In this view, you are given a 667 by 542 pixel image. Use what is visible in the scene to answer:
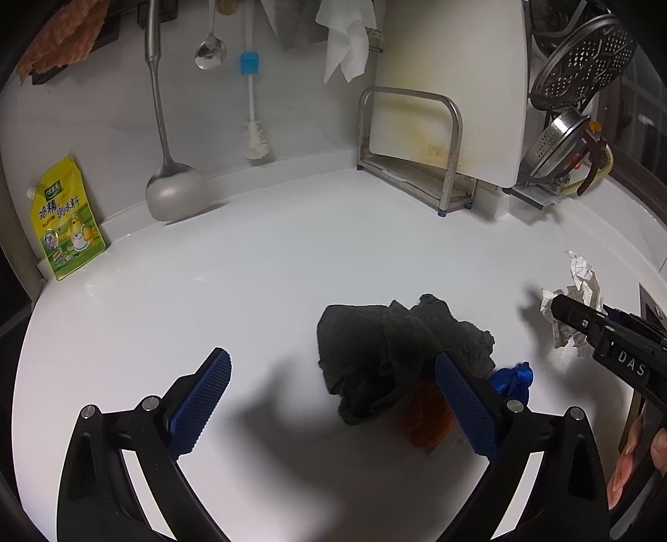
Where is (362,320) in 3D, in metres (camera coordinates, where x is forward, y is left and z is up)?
(0.158, -0.018, -0.026)

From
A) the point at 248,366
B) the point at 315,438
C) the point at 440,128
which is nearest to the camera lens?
the point at 315,438

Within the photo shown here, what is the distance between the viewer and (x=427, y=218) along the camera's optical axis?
0.334 m

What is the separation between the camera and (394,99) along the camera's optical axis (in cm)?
33.0

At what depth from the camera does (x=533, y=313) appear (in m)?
0.205

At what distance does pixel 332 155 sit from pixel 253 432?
1.492ft

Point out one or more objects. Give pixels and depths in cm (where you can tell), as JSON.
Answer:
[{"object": "yellow seasoning pouch", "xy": [67, 225]}, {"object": "orange scrap", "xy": [425, 417], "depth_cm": 12.4}, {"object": "ladle", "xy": [175, 187], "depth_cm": 28.0}, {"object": "blue scrap", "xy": [512, 380], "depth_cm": 13.4}, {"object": "dark grey rag", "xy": [392, 355], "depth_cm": 12.8}]

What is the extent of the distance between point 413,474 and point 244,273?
230 millimetres

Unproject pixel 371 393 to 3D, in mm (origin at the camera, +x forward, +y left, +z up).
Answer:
(132, -21, -64)

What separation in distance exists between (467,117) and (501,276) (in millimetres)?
201

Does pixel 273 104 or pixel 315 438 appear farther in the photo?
pixel 273 104

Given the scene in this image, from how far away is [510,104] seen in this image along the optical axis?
0.190 meters

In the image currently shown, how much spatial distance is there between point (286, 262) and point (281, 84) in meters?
0.299

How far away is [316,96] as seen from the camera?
0.356 meters

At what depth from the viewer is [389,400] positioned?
123 millimetres

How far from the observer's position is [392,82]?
0.324 metres

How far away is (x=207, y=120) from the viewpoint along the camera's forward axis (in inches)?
11.75

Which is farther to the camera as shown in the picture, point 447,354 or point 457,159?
point 457,159
